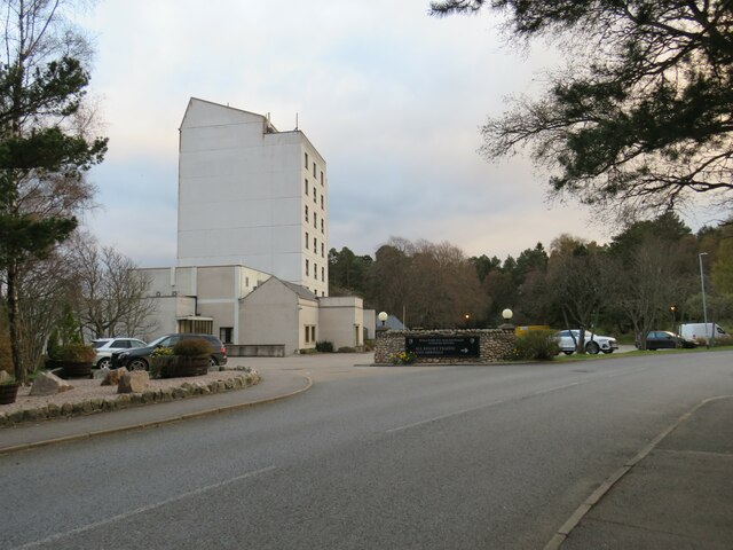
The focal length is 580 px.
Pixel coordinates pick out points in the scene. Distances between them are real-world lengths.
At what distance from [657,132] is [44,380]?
14.8 meters

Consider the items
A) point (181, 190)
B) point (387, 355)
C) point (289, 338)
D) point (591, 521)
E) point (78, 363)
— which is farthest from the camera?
point (181, 190)

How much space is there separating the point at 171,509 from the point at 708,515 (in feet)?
16.3

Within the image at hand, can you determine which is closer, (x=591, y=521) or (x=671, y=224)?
(x=591, y=521)

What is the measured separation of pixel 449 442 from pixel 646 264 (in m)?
40.1

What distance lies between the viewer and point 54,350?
27.1 metres

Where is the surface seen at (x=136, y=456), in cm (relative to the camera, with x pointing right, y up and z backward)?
(-331, -261, -837)

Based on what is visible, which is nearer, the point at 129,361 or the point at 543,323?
the point at 129,361

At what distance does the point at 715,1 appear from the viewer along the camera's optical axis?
6.75m

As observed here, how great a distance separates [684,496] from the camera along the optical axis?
5.85 meters

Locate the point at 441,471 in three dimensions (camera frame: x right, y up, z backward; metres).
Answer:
(0.90, -2.35, -6.95)

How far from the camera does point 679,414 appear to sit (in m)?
11.8

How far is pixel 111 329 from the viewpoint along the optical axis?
40344 millimetres

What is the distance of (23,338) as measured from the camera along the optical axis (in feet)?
62.9

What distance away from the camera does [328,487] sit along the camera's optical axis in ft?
20.5

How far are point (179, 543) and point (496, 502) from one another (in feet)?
9.71

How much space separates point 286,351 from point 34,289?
27264 mm

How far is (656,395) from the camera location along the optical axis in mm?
14906

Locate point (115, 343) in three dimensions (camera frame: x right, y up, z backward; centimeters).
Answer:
(-1309, -355, -3028)

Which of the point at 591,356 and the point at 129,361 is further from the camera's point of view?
the point at 591,356

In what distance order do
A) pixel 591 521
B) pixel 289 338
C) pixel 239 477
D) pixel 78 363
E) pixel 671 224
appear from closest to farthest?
pixel 591 521
pixel 239 477
pixel 671 224
pixel 78 363
pixel 289 338

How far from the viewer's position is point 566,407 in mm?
12711

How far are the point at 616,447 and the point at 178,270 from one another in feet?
154
